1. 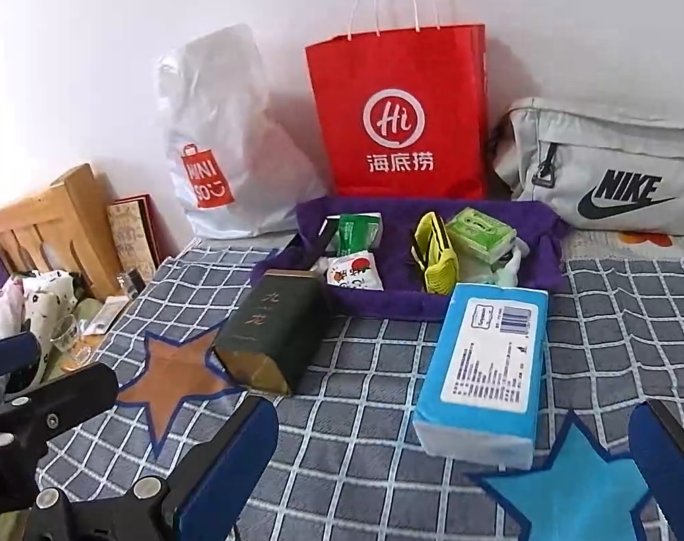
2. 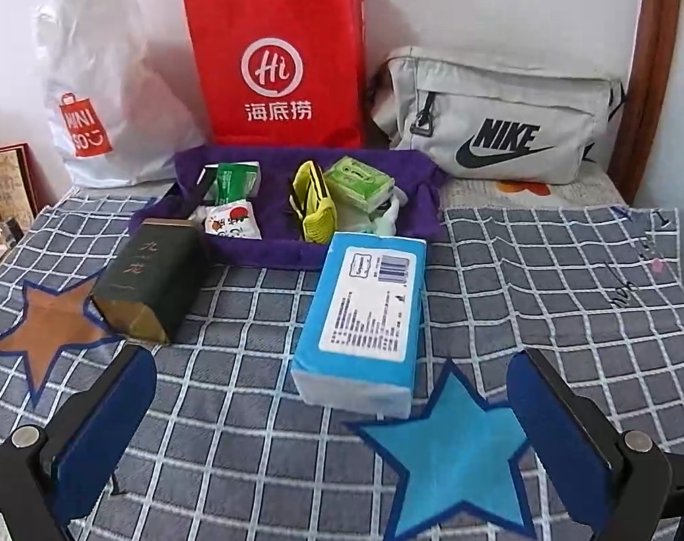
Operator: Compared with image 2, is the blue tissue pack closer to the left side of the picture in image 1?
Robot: No
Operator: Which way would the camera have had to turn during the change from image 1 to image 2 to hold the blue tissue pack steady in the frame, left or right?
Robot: Left
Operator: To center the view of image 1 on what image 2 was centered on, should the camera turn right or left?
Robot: Right
